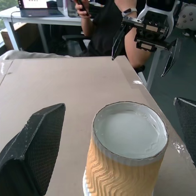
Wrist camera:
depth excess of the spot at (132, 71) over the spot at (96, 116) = 39.9 cm
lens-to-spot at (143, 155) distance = 10.5 cm
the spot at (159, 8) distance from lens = 25.6 cm
